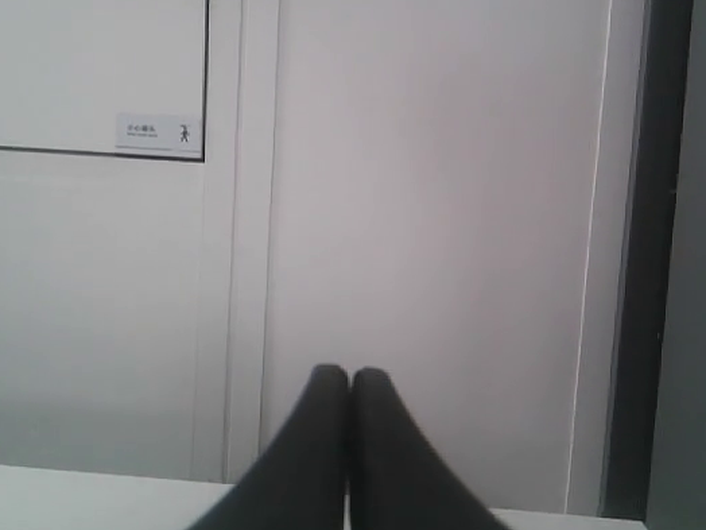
Prompt: Say the depth of the surface at (386, 359). In feet, please.
Response: 3.9

Prompt: Give the depth of the surface at (47, 255) relative to the camera. In feet, please.
Response: 4.1

Prompt: How far into the scene is the surface at (243, 293), counting from the camera? In feet, please.
Response: 4.0

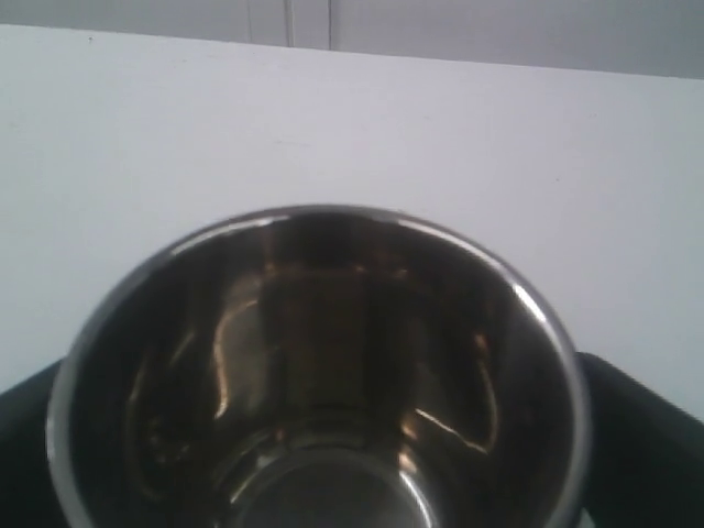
Prompt: Say the depth of the surface at (697, 201). In feet, please.
Response: 0.8

Prompt: Give the depth of the surface at (616, 348) relative to the camera. In feet, please.
Response: 0.6

Prompt: How far into the scene is the surface at (156, 227), counting from the camera? In feet, please.
Response: 0.7

